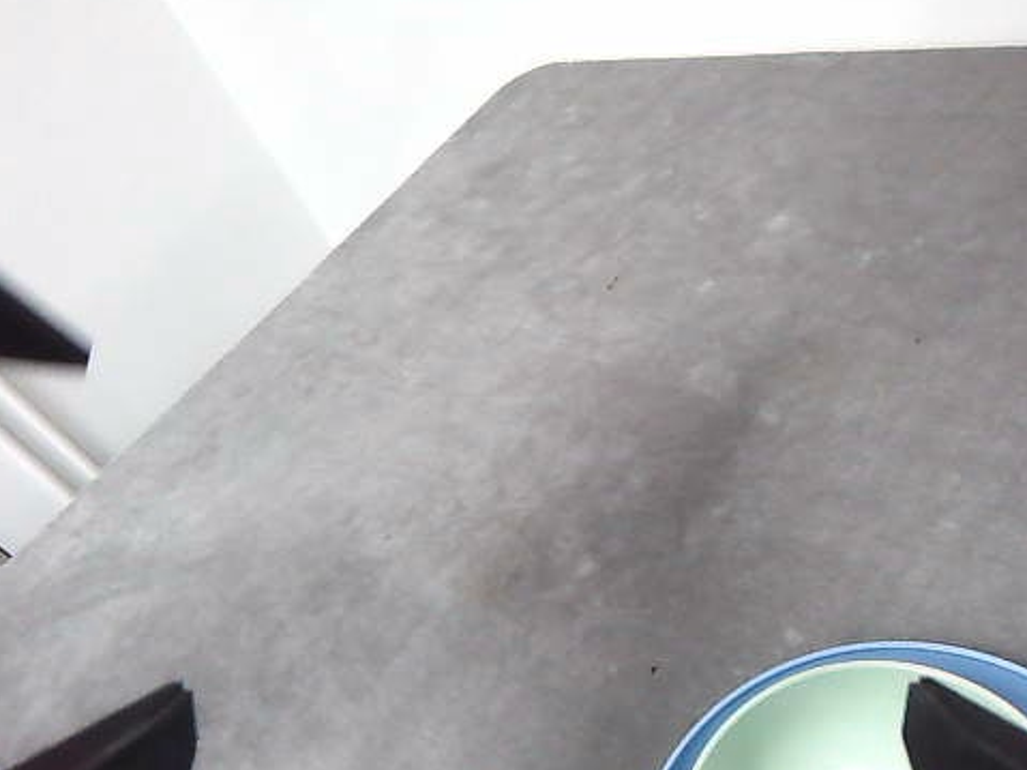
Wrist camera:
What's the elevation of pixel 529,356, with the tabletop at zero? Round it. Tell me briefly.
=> Pixel 529,356 is 0 centimetres above the tabletop.
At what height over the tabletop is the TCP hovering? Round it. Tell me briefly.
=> The fingertips are 29 centimetres off the tabletop.
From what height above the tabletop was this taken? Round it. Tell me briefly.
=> The lens's height over the tabletop is 39 centimetres.
